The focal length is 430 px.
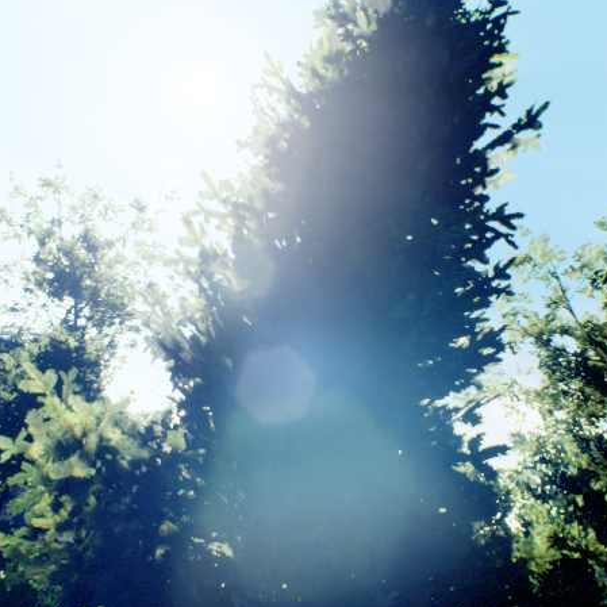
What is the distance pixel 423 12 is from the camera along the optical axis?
603cm

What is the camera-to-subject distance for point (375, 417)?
16.0ft

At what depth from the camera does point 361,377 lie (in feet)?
15.7

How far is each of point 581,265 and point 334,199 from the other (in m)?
23.6

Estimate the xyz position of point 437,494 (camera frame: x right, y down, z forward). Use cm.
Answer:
(95, 138, 319)

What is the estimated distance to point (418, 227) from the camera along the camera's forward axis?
5.31 metres

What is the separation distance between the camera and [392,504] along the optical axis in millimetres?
3380

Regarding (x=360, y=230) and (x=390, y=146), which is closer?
(x=360, y=230)

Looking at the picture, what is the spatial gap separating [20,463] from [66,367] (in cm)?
313

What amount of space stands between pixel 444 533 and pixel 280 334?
260 cm

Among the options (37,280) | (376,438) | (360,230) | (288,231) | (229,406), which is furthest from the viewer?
(37,280)

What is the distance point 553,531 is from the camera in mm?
17361

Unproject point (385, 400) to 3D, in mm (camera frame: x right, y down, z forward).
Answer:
(882, 1073, 4818)

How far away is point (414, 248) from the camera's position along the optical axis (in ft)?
17.5

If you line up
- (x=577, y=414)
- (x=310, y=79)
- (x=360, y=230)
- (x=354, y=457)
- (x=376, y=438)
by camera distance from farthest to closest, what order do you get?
(x=577, y=414)
(x=310, y=79)
(x=360, y=230)
(x=376, y=438)
(x=354, y=457)

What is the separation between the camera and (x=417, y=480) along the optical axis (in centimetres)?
331

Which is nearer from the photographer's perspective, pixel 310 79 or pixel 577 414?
pixel 310 79

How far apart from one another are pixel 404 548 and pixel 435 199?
485cm

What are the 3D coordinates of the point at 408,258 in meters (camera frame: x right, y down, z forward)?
(1.28, -0.54, 5.58)

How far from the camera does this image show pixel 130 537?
366 cm

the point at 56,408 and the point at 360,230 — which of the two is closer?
the point at 56,408

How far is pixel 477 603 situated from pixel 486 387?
18.1 m

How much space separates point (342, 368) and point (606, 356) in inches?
921
